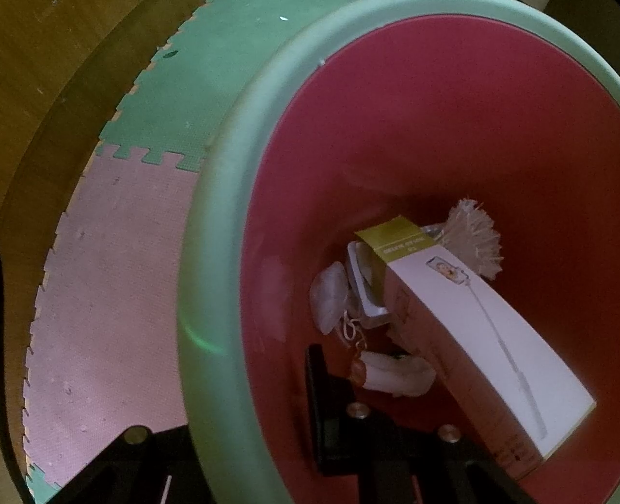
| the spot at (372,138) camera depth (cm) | 13.2 |
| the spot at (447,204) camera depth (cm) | 18.7 |
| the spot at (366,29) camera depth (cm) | 8.3 |
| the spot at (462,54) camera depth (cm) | 9.9 |
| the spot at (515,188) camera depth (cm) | 15.7 |
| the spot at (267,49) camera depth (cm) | 32.1 |
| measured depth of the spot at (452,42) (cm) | 9.5 |
